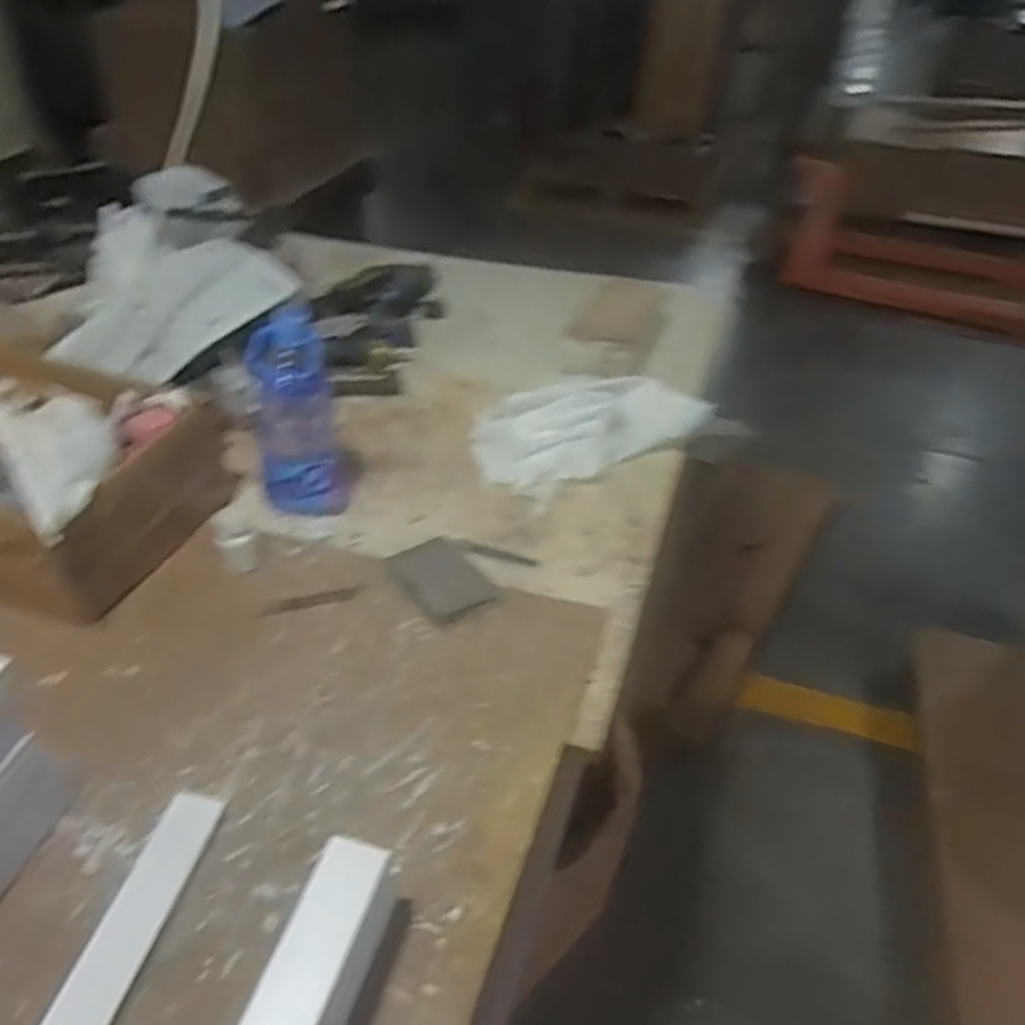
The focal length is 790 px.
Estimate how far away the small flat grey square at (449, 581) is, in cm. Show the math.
Endpoints: (385, 559), (498, 593)
Physical size ≈ 11.9 cm
Size in the image = √((498 - 385)² + (593 - 559)²) = 118 px
Depth = focal length · physical size / size in the image = 790 · 11.9 / 118 = 79.7 cm
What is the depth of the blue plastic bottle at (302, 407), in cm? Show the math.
Endpoints: (280, 306), (318, 517)
Physical size ≈ 23.1 cm
Size in the image = √((318 - 280)² + (517 - 306)²) = 214 px
Depth = focal length · physical size / size in the image = 790 · 23.1 / 214 = 85.3 cm
